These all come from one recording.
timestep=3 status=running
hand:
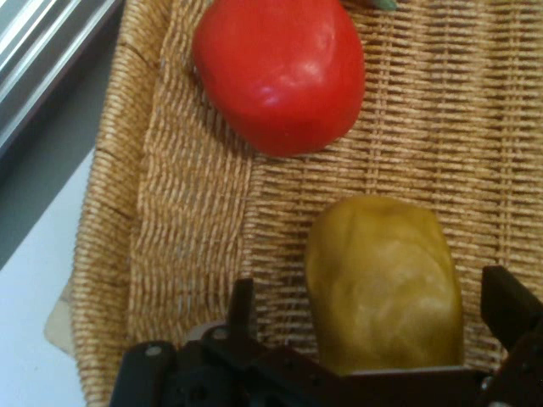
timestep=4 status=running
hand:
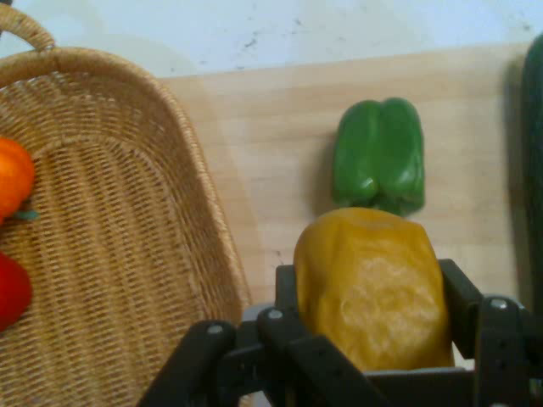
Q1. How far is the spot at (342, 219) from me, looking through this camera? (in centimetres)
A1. Approximately 17.9cm

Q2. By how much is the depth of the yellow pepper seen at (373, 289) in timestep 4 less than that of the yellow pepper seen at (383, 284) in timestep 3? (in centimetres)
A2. 3.0cm

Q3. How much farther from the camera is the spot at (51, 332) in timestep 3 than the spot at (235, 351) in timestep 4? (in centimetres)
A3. 13.5cm

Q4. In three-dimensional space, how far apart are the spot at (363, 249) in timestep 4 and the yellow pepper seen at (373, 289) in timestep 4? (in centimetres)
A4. Approximately 1.4cm

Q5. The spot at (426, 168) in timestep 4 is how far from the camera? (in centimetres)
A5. Approximately 39.5cm

